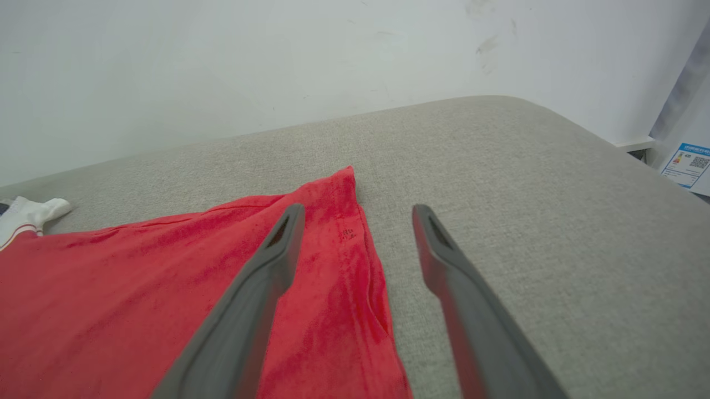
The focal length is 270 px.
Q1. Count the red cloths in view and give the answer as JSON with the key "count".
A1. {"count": 1}

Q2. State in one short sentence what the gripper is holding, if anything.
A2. The gripper is not holding anything between its fingers.

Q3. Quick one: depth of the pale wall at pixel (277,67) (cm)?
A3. 50.7

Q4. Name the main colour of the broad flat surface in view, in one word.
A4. Grey

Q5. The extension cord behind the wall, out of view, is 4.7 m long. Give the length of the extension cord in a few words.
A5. 4.7 m long

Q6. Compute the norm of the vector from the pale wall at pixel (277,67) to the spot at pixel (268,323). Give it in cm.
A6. 53.0

